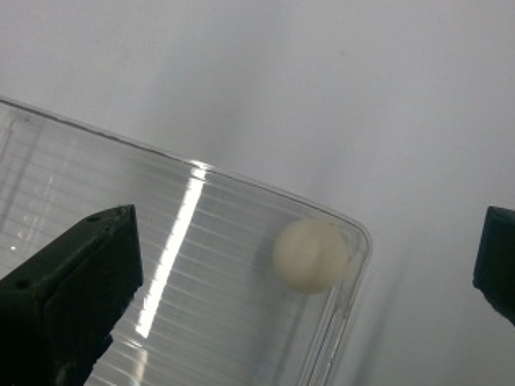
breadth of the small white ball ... 0.047 m
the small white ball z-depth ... 0.220 m
